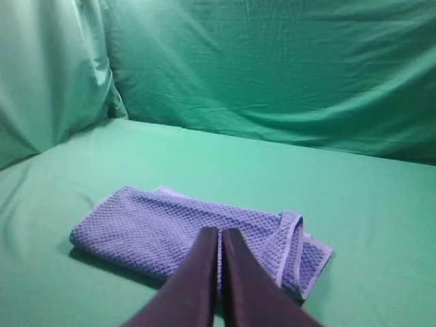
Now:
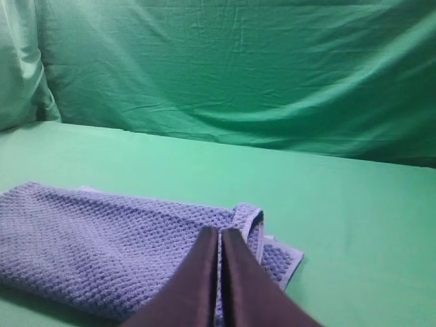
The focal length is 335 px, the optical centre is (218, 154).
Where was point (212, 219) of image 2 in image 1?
[264, 222]
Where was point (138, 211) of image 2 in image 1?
[208, 214]
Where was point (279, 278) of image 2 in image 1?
[314, 269]
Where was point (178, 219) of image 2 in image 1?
[239, 222]
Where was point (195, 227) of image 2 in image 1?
[251, 228]
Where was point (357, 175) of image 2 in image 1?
[385, 175]
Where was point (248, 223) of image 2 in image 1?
[292, 229]
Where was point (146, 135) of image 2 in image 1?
[201, 132]
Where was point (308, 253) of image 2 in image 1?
[337, 249]
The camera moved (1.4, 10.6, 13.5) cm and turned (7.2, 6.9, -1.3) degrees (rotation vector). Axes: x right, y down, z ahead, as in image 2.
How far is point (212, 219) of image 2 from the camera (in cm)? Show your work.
Same point in image 1: (264, 222)
Lens distortion: small
With the camera's turn undone = (264, 222) rotated by (-7.2, -6.9, 1.3) degrees = (222, 267)
Shift in y = 267 - 219 = 48 px
Pixels from centre = 267 - 154 = 113 px
Depth = (focal length * move down - pixels from centre * move ahead) / shift = (335 * 10.6 - 113 * 13.5) / 48 = (3551 - 1525.5) / 48 = 2025.5 / 48 = 42.2 cm
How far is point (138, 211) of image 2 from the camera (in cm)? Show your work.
Same point in image 1: (208, 214)
Lens distortion: small
With the camera's turn undone = (208, 214) rotated by (-7.2, -6.9, 1.3) degrees = (164, 259)
Shift in y = 259 - 211 = 48 px
Pixels from centre = 259 - 154 = 105 px
Depth = (focal length * move down - pixels from centre * move ahead) / shift = (335 * 10.6 - 105 * 13.5) / 48 = (3551 - 1417.5) / 48 = 2133.5 / 48 = 44.4 cm
